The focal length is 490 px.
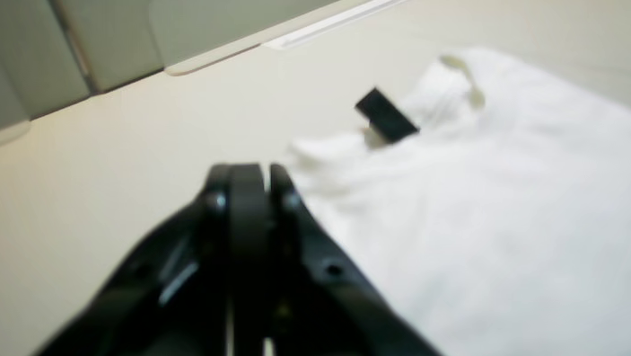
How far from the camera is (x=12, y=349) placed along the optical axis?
266 mm

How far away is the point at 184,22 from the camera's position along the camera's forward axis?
58.8 cm

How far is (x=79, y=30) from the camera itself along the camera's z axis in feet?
1.754

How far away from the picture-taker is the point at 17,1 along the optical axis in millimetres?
489

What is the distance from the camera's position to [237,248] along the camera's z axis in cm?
9.6

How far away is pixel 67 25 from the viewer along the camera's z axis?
529 mm

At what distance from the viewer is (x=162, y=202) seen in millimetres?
364

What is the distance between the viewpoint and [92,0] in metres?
0.529
